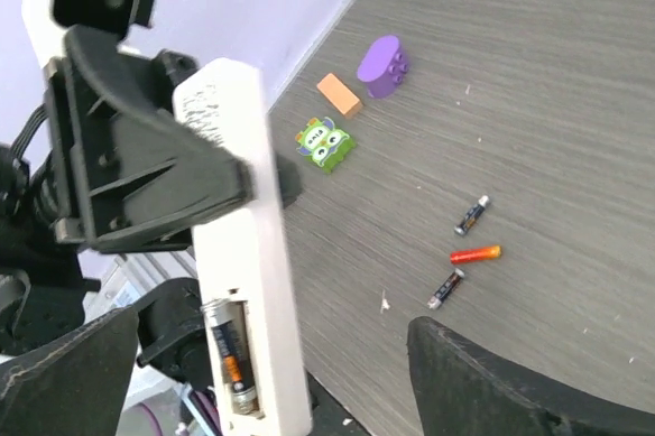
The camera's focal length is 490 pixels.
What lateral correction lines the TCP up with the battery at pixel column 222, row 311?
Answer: left: 2.0 cm
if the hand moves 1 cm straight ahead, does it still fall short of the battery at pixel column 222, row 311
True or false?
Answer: true
